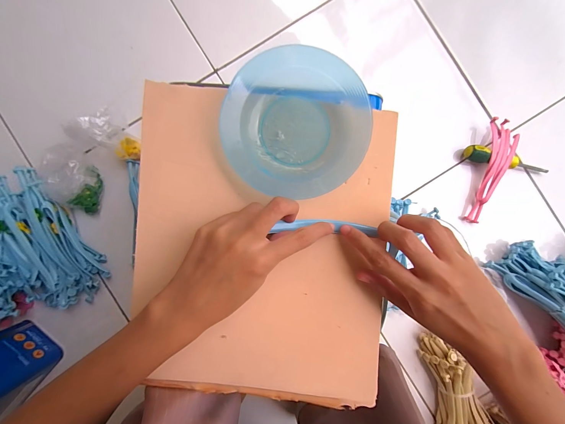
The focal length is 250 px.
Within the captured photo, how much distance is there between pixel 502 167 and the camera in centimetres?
45.4

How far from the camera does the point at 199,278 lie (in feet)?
0.664

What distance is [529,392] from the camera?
18.8 centimetres

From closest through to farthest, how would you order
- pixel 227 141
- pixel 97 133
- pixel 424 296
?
pixel 424 296, pixel 227 141, pixel 97 133

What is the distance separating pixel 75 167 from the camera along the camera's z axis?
425mm

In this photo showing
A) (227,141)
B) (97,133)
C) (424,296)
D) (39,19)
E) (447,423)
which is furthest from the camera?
(39,19)

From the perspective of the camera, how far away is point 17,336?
44.4cm

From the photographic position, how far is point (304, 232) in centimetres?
21.1

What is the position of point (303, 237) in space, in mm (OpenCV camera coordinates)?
(18, 21, 210)

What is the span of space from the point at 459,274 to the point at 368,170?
114 millimetres

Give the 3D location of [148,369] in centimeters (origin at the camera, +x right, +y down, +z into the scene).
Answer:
(-10.5, 12.3, 20.0)

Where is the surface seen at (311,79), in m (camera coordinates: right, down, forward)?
(0.027, -0.121, 0.233)

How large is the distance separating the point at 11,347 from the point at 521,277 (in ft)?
2.881

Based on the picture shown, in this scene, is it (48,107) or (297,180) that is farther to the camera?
(48,107)

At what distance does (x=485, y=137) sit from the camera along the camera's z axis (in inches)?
19.64

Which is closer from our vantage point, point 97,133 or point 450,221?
point 97,133

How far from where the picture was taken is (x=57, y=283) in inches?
17.09

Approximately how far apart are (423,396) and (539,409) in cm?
36.5

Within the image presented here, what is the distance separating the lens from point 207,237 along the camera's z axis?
0.207 metres

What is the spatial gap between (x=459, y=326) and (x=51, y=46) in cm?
91.7

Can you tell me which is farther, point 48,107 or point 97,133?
point 48,107

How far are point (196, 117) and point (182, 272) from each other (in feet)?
0.466

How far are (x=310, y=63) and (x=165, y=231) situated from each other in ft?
0.669
